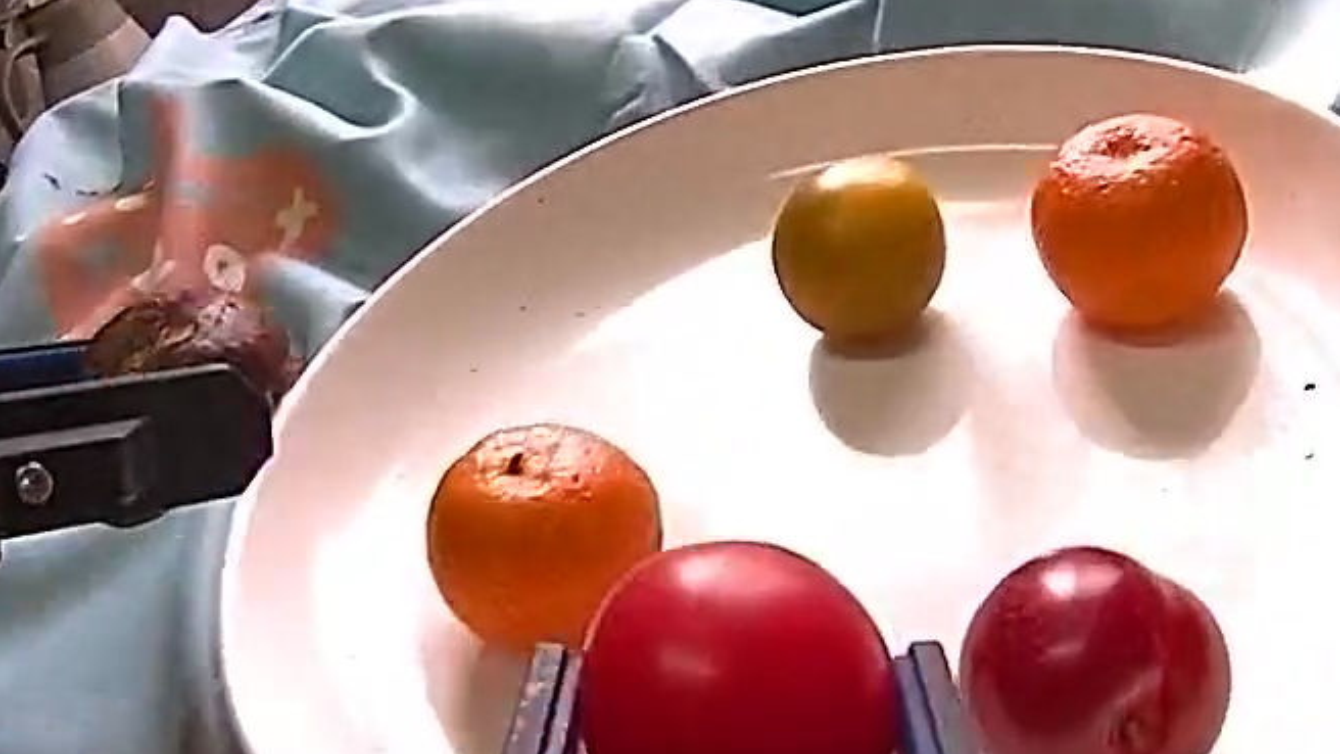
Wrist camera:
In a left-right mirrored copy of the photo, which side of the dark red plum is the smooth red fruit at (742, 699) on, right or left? Right
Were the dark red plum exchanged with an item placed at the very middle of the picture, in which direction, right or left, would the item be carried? Right
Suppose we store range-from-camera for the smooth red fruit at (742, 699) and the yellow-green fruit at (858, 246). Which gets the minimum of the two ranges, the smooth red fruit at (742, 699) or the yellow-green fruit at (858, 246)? The smooth red fruit
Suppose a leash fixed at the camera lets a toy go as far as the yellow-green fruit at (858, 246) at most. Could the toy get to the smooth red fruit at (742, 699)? Yes
